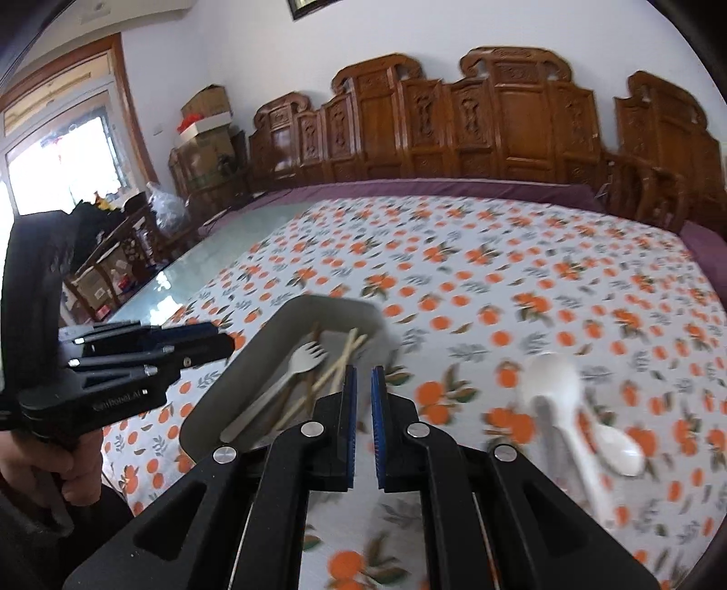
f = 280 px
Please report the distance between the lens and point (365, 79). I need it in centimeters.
It's roughly 109.1 cm from the lens.
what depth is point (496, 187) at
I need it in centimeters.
Depth: 92.8 cm.
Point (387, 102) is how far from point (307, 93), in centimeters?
Straight line: 56.4 cm.
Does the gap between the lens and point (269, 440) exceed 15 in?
No.
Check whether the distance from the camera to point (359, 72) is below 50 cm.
No.
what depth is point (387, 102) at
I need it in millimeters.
The camera is 1117 mm from point (387, 102).
